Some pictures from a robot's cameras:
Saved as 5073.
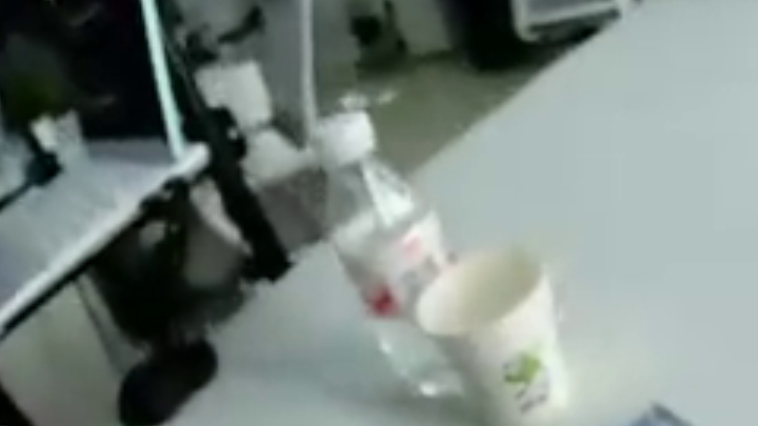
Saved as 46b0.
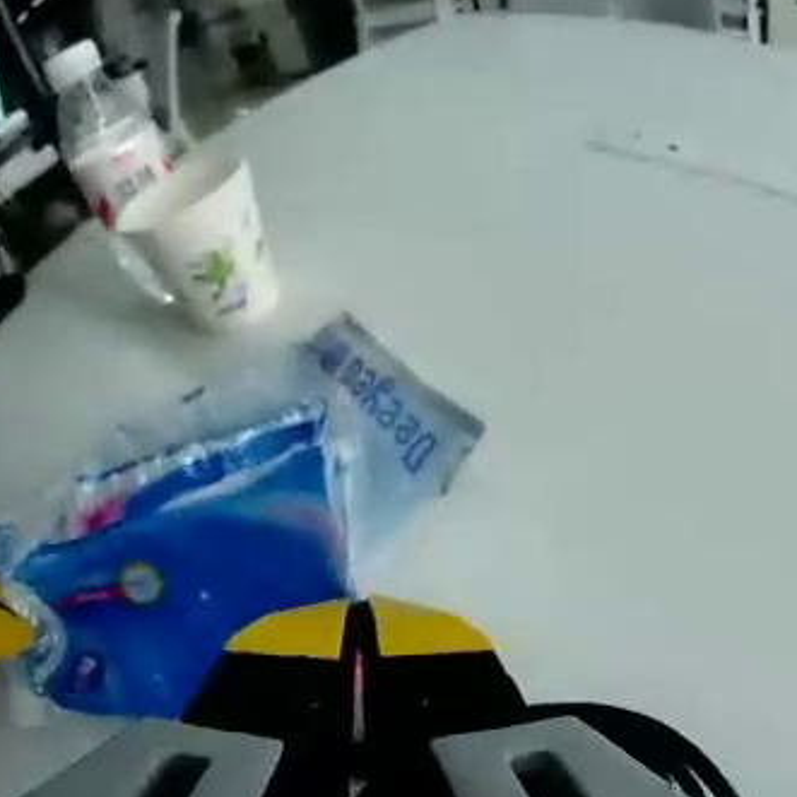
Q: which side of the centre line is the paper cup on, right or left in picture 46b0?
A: Left
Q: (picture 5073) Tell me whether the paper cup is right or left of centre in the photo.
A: Right
